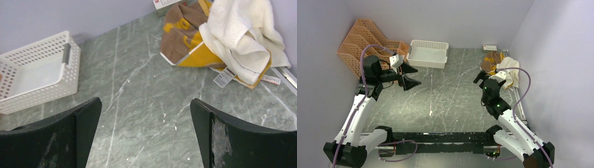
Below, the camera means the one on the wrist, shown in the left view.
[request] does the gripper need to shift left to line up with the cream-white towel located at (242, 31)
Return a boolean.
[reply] False
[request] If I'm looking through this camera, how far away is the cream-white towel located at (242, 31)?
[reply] Close to 31.0 centimetres.
